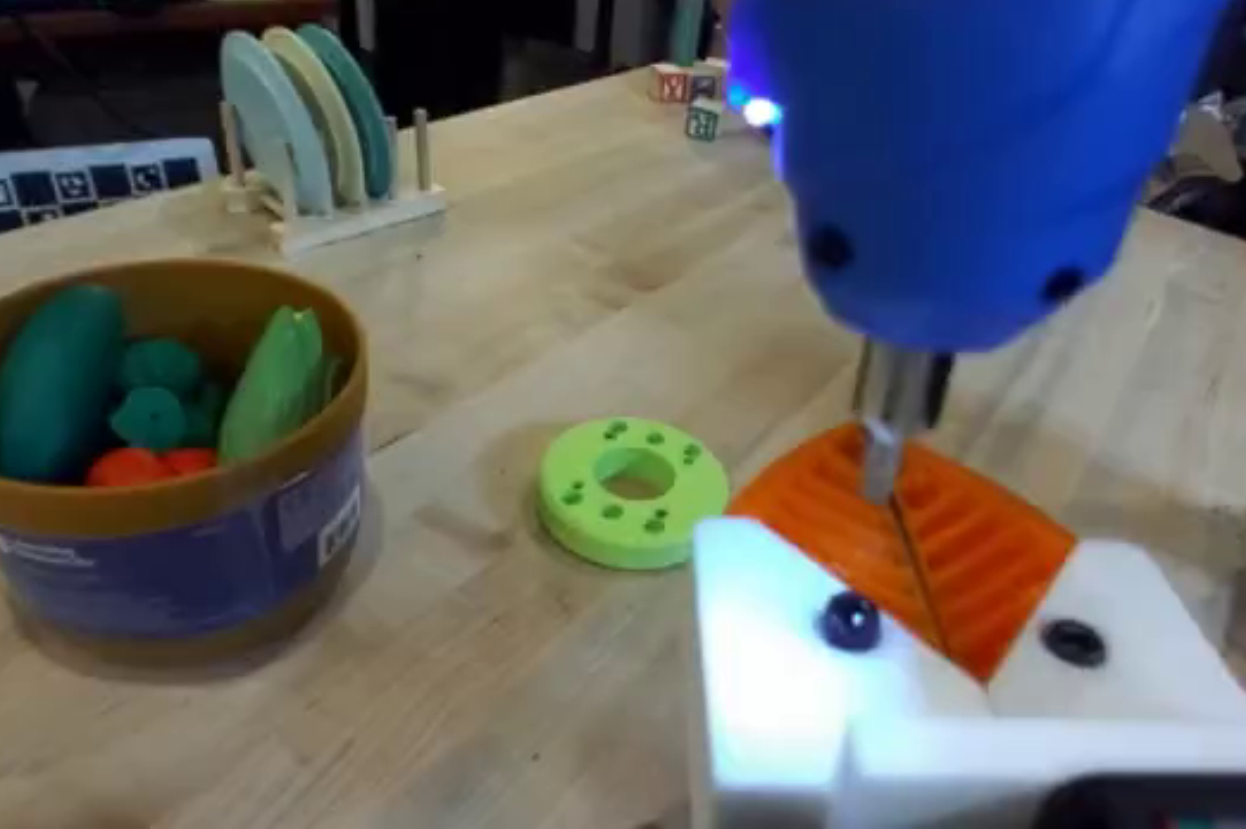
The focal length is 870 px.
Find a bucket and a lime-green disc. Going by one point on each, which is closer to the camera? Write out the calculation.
Bucket: pixel (179, 568), depth ≈ 27.1 cm
Lime-green disc: pixel (630, 475), depth ≈ 41.8 cm
Comparison: 27.1 < 41.8
Closer: bucket
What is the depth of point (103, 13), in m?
1.25
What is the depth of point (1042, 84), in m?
0.08
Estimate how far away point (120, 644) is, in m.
0.29
